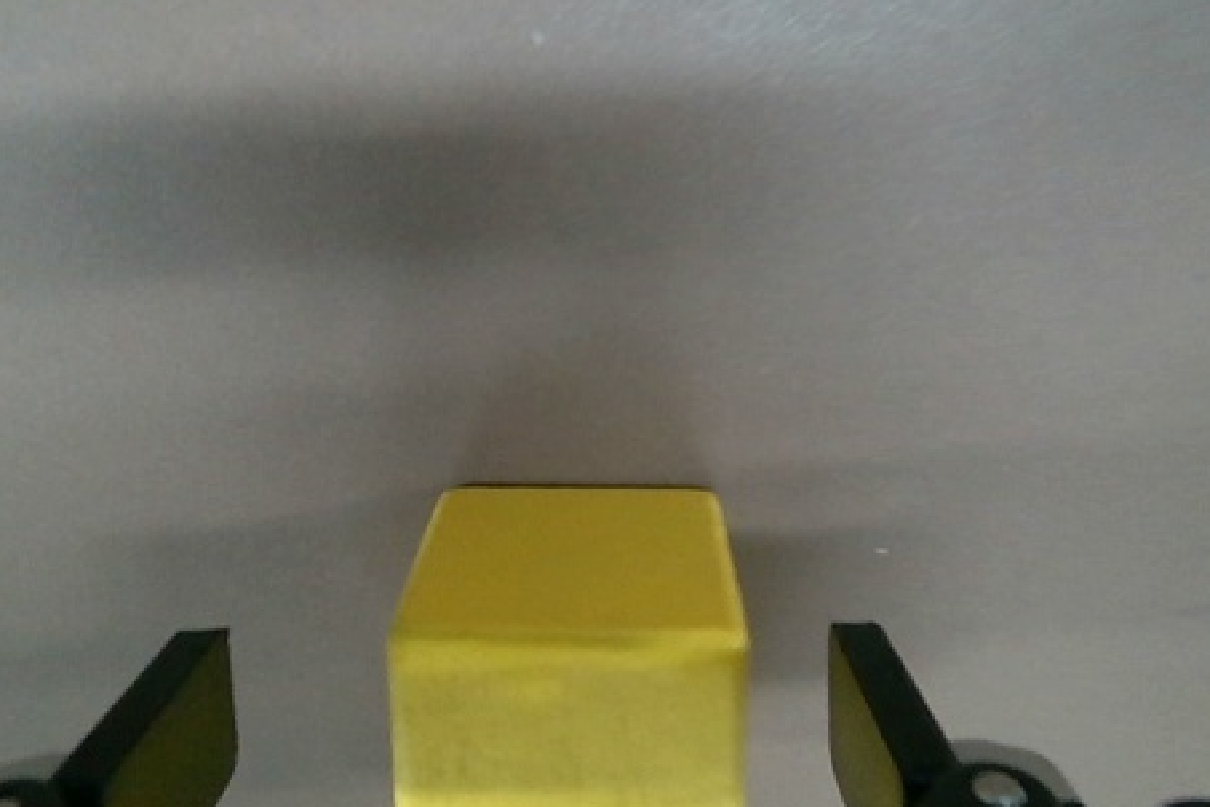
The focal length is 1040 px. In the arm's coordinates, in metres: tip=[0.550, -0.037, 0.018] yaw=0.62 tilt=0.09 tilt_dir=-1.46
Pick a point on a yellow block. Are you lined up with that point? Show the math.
Yellow block: at (572, 629)
Spot straight below the gripper: (531, 647)
Error right in the image ≈ 0.008 m
Error up in the image ≈ 0.015 m
Image right, in the arm's axes = (cos(yaw), sin(yaw)) = (cos(0.62), sin(0.62)) = (0.814, 0.581)
Image up, in the arm's axes = (-sin(yaw), cos(yaw)) = (-0.581, 0.814)
Move = error right * image right + error up * image up = 0.008 * (0.814, 0.581) + 0.015 * (-0.581, 0.814) = (-0.002, 0.017) m
New position = tip + move = (0.550, -0.037) + (-0.002, 0.017) = (0.548, -0.020) m
Distance to move = sqrt((-0.002)^2 + 0.017^2) = 0.017 m
Lined up (within 0.02 m)? 0.017 < 0.02, so yes
